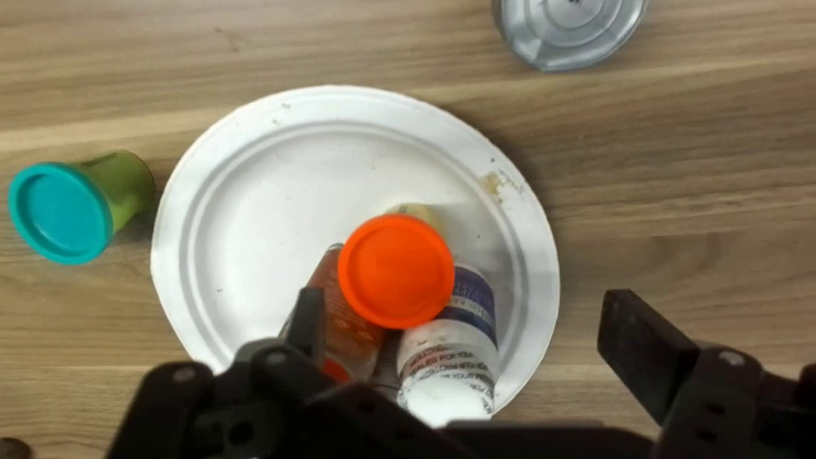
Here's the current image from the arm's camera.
If something were placed exactly halfway between the white bottle at (449,367) and the teal cup at (62,213), would it appear to the right of the white bottle at (449,367)?
A. no B. yes
Answer: A. no
If this photo were rotated 90 degrees clockwise, would the white bottle at (449,367) end up below or above the teal cup at (62,213)?
A. below B. above
Answer: A. below
